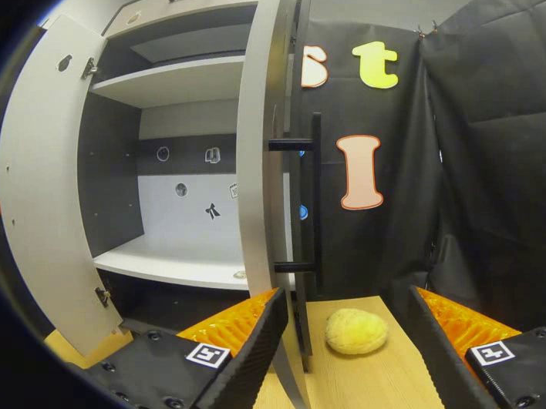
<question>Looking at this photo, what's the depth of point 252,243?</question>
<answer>5.2 inches</answer>
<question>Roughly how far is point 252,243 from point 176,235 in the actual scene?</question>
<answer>24.0 inches</answer>
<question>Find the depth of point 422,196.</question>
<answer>32.4 inches</answer>
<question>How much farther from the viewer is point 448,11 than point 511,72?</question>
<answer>12.6 inches</answer>
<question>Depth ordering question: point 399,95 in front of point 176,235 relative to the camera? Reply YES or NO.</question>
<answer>NO</answer>
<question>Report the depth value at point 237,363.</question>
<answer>2.9 inches</answer>
